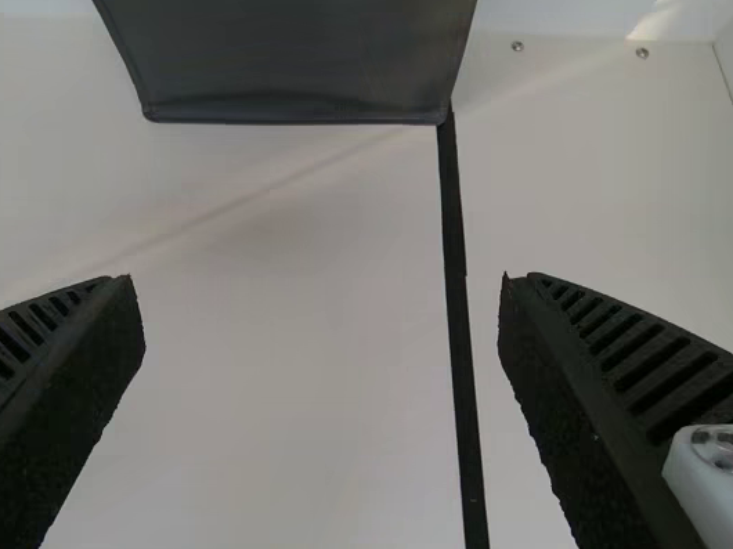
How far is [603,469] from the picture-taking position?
0.238ft

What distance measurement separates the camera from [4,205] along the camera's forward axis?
47.2 centimetres

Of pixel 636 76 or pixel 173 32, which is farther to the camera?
pixel 636 76

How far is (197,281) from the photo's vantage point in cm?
45.4

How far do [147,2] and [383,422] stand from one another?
1.185ft

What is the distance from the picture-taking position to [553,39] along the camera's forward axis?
23.17 inches

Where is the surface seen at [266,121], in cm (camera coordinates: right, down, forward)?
(-9.6, -14.7, 51.4)

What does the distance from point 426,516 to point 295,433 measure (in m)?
0.11

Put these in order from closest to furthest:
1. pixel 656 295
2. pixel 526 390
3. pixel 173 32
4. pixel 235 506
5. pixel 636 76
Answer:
pixel 526 390 < pixel 235 506 < pixel 173 32 < pixel 656 295 < pixel 636 76

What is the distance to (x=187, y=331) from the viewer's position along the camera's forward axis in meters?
0.44

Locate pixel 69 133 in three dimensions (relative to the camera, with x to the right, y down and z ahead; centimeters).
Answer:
(-28.2, -13.4, 50.4)

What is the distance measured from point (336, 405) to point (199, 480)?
11.2 centimetres

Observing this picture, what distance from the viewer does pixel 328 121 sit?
1.708 feet

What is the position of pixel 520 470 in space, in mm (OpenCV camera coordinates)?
(115, 147, 412)

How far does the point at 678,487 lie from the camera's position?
0.210 feet

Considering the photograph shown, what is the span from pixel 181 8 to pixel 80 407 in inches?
15.25

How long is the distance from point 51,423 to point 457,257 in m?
0.42

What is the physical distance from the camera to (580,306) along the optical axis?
0.10 metres

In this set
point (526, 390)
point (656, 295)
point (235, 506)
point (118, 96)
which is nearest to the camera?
point (526, 390)

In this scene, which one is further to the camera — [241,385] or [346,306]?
[346,306]

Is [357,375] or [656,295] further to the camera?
[656,295]

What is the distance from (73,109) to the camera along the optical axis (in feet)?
1.69

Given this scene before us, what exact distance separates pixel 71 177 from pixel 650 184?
0.54 meters
